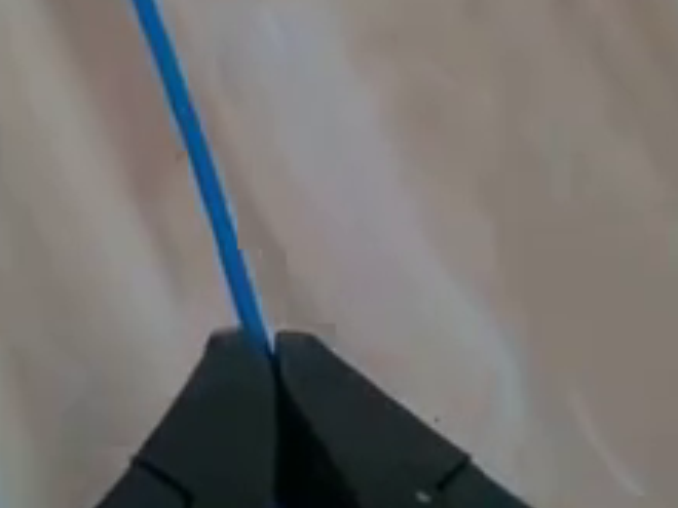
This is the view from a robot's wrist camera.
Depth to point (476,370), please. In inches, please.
6.1 inches.
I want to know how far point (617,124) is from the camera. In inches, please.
7.0 inches.
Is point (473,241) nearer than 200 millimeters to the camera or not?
Yes.
